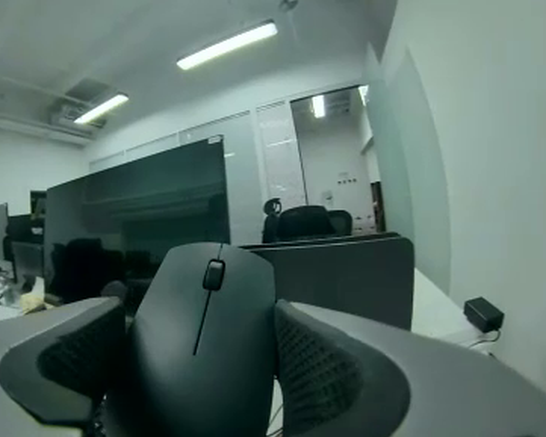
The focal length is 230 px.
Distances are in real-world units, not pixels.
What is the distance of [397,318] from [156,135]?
4.678 m

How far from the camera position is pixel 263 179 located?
141.37 inches

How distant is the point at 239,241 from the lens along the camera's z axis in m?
3.746

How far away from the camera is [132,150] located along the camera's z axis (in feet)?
13.532

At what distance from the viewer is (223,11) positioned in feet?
8.761

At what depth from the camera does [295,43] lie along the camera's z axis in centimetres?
328.6

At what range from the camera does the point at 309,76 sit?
130.93 inches

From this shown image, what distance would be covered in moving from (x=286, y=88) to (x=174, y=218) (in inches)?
142.85

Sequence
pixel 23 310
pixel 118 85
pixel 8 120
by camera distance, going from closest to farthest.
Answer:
pixel 23 310, pixel 8 120, pixel 118 85

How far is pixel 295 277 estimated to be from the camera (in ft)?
1.599

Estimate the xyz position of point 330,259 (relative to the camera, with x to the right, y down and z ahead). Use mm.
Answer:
(114, 80, 474)

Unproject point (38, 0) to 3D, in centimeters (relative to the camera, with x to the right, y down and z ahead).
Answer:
(-269.7, -276.2, 109.7)

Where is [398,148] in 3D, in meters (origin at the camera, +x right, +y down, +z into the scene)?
(1.525, -0.772, 2.684)

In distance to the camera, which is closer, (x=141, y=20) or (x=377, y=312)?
(x=377, y=312)

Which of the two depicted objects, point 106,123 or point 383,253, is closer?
point 383,253

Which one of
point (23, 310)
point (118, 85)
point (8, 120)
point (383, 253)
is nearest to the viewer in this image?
point (383, 253)

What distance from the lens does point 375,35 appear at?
119.87 inches

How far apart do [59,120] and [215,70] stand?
3744 mm

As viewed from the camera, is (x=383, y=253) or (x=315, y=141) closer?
(x=383, y=253)

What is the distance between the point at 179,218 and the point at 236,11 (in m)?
3.934

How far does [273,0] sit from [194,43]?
1.547m

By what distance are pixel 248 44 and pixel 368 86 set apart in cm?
214.8

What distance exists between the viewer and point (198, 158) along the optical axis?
0.447 meters
